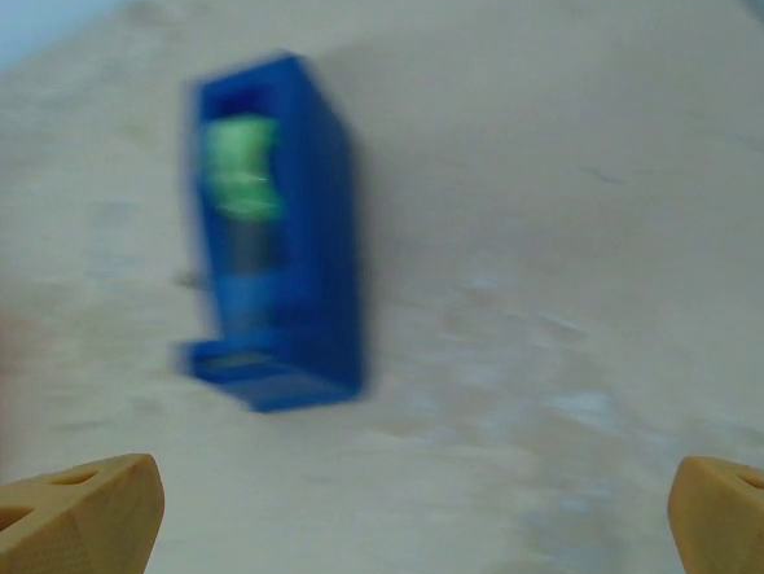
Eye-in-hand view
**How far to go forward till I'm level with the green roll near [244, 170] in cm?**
Around 13.5 centimetres.

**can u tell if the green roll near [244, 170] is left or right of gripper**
Left.

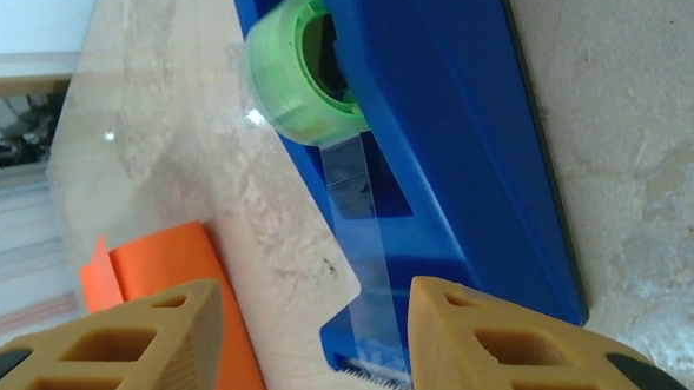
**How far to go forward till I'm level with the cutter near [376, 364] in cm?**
Around 1.3 centimetres.

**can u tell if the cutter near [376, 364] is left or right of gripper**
Right.

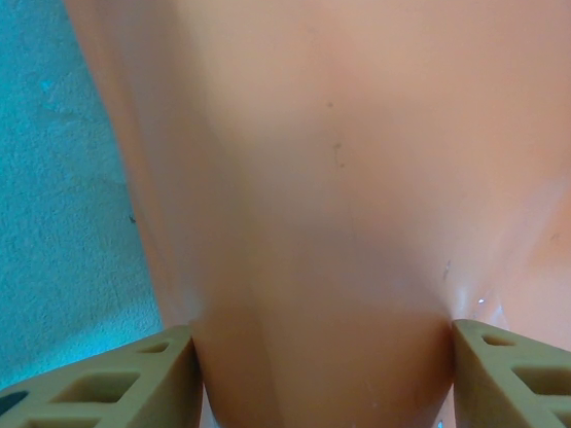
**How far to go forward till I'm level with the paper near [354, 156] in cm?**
Around 1.0 centimetres.

